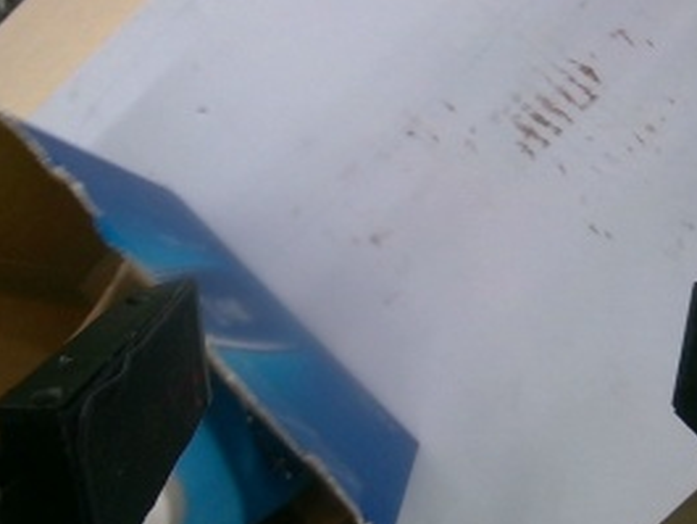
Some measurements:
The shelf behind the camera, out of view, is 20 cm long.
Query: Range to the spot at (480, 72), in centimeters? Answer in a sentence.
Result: Looking through the camera, the spot at (480, 72) is about 38.5 cm away.
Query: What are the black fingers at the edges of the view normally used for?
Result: They are used to grip and pick up objects.
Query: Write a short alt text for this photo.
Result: An open blue container with ragged edges sits on a pale surface with brown marks, seen between dark gripper fingers.
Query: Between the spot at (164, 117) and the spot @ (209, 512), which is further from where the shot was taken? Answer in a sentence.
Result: In terms of distance to the camera, between the spot @ (209, 512) and the spot at (164, 117) the larger belongs to the spot at (164, 117).
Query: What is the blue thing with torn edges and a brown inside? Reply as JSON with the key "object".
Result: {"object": "cardboard box"}
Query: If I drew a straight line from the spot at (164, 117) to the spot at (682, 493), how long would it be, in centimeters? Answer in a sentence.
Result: The spot at (164, 117) and the spot at (682, 493) are 43.2 cm apart.
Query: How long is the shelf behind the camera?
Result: 20 cm
